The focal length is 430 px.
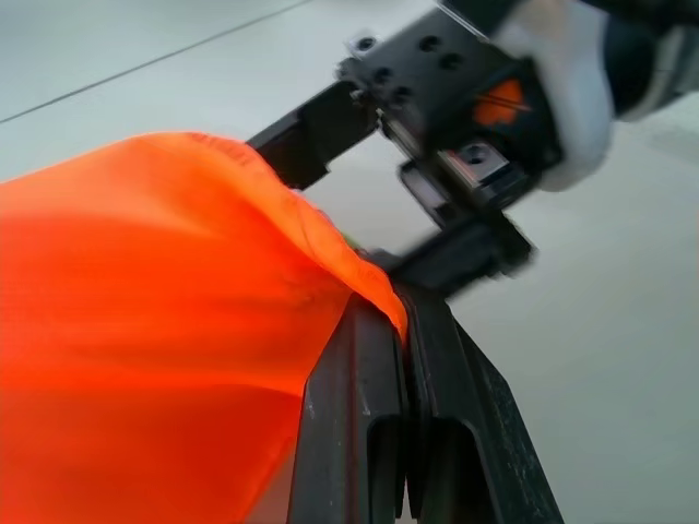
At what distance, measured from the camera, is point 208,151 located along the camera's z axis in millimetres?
113

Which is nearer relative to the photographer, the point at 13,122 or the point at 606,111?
the point at 606,111

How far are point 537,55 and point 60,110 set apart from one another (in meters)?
0.283

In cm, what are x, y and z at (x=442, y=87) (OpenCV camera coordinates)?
(2.3, -4.4, 10.7)

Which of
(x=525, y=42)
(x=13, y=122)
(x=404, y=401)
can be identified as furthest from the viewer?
(x=13, y=122)

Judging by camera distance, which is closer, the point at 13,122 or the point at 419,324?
the point at 419,324

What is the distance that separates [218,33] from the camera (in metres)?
0.364

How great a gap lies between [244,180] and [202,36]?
0.316m

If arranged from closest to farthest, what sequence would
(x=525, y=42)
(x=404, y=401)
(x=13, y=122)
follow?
(x=404, y=401), (x=525, y=42), (x=13, y=122)

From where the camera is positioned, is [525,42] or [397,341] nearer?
[397,341]

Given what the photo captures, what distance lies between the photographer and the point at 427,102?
0.107 m

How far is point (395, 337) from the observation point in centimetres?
7.2

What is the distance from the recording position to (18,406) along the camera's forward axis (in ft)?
0.454

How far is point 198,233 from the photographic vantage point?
12.2 centimetres

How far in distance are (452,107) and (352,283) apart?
5.3 centimetres

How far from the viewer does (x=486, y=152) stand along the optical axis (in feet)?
0.357

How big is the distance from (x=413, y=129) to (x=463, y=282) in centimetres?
4.1

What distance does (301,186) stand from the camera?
5.71 inches

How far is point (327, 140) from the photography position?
141 mm

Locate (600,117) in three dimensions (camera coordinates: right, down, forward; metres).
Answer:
(0.062, -0.037, 0.106)

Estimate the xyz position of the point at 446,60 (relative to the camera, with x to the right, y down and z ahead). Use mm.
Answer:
(25, -53, 112)

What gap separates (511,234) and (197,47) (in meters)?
0.332
